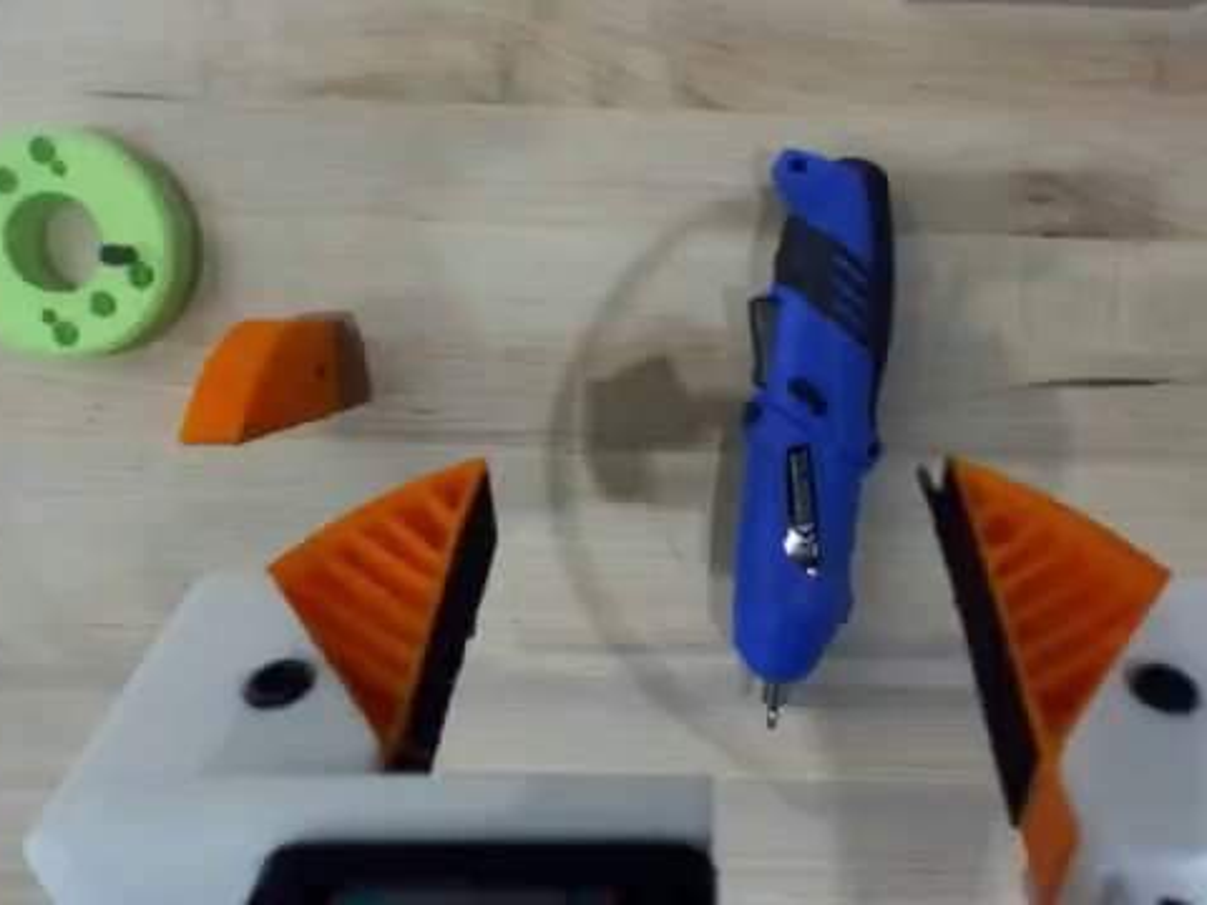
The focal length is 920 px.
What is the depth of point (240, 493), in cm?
38.8
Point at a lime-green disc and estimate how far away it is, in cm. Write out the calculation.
Location: (46, 167)
Opposite edges: (71, 131), (71, 353)
Apparent size = 353 − 131 = 222 px
True size ≈ 8.4 cm
Depth = focal length × true size / apparent size = 920 × 8.4 / 222 = 34.8 cm
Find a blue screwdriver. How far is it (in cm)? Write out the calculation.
Location: (823, 312)
Opposite edges: (796, 681), (831, 159)
Apparent size = √((831 − 796)² + (681 − 159)²) = 523 px
True size ≈ 19.8 cm
Depth = focal length × true size / apparent size = 920 × 19.8 / 523 = 34.8 cm
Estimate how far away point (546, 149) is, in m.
0.367
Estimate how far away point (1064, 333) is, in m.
0.377
